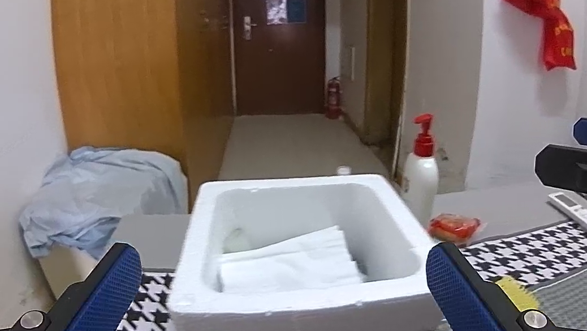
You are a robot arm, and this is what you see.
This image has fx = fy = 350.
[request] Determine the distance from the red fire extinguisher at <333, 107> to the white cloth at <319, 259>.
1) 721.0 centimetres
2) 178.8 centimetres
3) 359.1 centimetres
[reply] 3
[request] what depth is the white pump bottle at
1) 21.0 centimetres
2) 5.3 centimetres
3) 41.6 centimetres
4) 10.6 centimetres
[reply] 3
